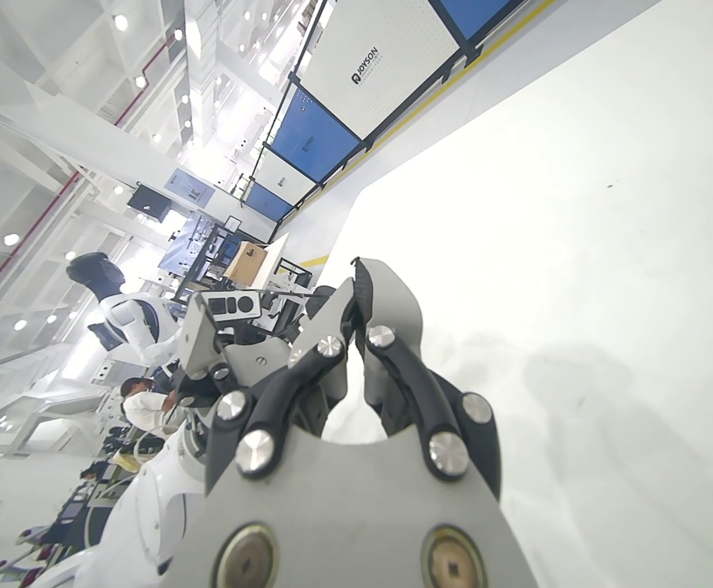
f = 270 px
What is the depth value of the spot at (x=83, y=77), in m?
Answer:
3.832 m.
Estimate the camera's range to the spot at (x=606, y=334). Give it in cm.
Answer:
17.7 cm.
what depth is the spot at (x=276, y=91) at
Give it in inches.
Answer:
177.7 in.
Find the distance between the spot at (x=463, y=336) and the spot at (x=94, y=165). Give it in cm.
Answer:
615.3 cm.
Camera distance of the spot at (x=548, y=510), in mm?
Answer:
159 mm.
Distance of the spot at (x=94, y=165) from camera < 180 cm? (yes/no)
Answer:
No.
